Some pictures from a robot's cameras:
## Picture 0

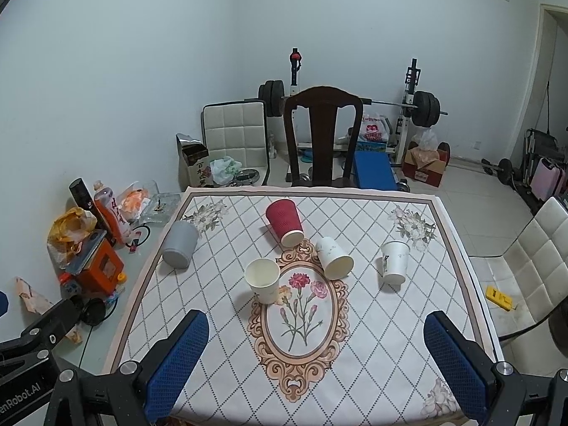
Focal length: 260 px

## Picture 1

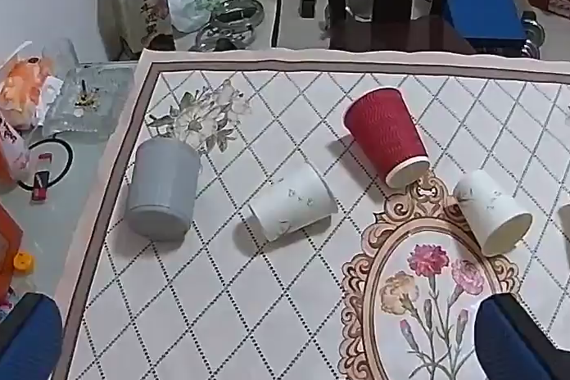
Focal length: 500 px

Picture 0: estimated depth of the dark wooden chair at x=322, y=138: 132.5 cm
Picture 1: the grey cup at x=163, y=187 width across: 8.1 cm
